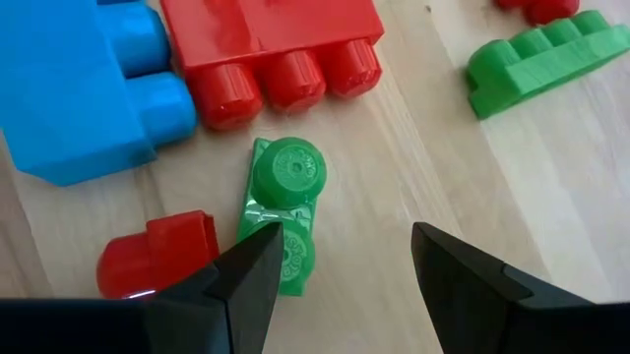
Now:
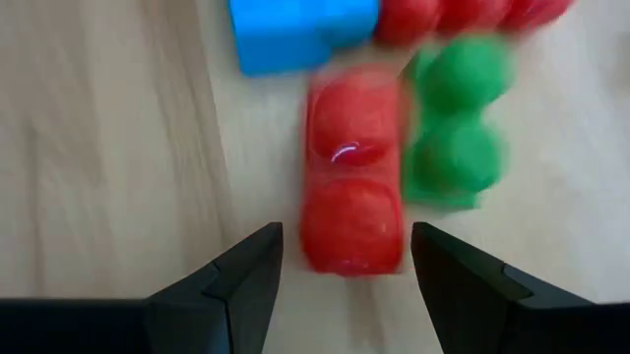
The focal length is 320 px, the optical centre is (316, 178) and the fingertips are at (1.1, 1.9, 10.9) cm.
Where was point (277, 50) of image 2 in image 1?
[85, 165]
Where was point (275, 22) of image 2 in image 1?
[68, 151]
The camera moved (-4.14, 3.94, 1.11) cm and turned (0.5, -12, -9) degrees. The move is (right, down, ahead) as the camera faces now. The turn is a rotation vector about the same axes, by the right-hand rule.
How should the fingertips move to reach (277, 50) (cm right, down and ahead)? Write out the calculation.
Same point in image 1: (85, 165)
Lens distortion: small
Corrected for the turn = (85, 165) rotated by (-0.5, 12, 9) degrees = (179, 142)
Shift in x = 179 - 277 = -98 px
Pixels from centre = 179 - 316 = -137 px
Depth = (focal length · move right - pixels from centre · move ahead) / shift = (320 · (-4.14) - (-137) · 1.11) / (-98) = (-1324.8 - (-152.07)) / (-98) = -1172.73 / (-98) = 12.0 cm
Right of the camera = (x - centre x) · depth / focal length = (277 - 316) · 12.0 / 320 = -1.5 cm
Down from the camera = (y - centre y) · depth / focal length = (50 - 178) · 12.0 / 320 = -4.8 cm
From the fingertips = (right, down, depth) - fingertips = (-1.5, -4.8, 12.0) - (1.1, 1.9, 10.9) = (-2.6, -6.7, 1.1) cm
If I closed now, would that point be between the fingertips? no
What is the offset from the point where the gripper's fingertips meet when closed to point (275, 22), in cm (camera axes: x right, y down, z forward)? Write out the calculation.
Same point in image 1: (68, 151)
Lens distortion: small
Corrected for the turn = (68, 151) rotated by (-0.5, 12, 9) degrees = (167, 128)
Shift in x = 167 - 275 = -108 px
Pixels from centre = 167 - 316 = -149 px
Depth = (focal length · move right - pixels from centre · move ahead) / shift = (320 · (-4.14) - (-149) · 1.11) / (-108) = (-1324.8 - (-165.39)) / (-108) = -1159.41 / (-108) = 10.7 cm
Right of the camera = (x - centre x) · depth / focal length = (275 - 316) · 10.7 / 320 = -1.4 cm
Down from the camera = (y - centre y) · depth / focal length = (22 - 178) · 10.7 / 320 = -5.2 cm
From the fingertips = (right, down, depth) - fingertips = (-1.4, -5.2, 10.7) - (1.1, 1.9, 10.9) = (-2.5, -7.1, -0.2) cm
If I closed now, would that point be between the fingertips? no
